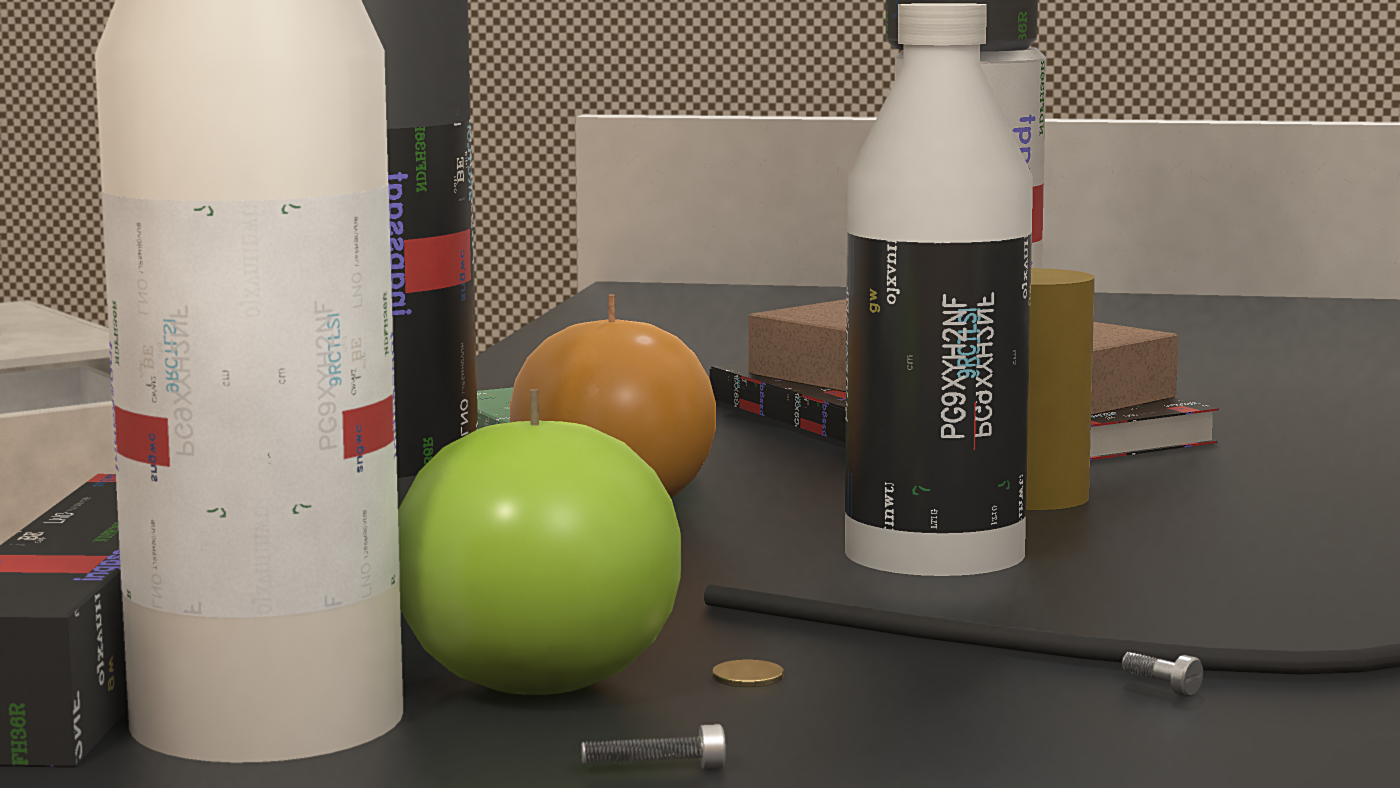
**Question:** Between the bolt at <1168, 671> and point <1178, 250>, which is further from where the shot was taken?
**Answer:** Between point <1178, 250> and the bolt at <1168, 671>, the greater distance from the camera belongs to point <1178, 250>.

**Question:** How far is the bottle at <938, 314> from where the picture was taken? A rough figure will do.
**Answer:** The bottle at <938, 314> appears at a camera distance of 81 cm.

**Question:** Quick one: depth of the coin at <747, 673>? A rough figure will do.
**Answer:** The depth of the coin at <747, 673> is 72 cm.

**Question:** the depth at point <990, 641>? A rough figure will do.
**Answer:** Point <990, 641> appears at a camera distance of 75 cm.

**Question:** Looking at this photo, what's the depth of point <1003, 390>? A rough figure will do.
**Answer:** From where the picture was taken, point <1003, 390> is about 83 cm away.

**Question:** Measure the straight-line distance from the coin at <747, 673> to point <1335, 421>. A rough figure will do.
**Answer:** The distance separating the coin at <747, 673> and point <1335, 421> is roughly 47 cm.

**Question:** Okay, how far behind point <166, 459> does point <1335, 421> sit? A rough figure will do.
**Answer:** The additional distance from the camera to point <1335, 421>, beyond point <166, 459>, is 45 cm.

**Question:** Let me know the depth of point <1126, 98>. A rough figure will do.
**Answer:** Measured from the camera, point <1126, 98> is 315 cm away.

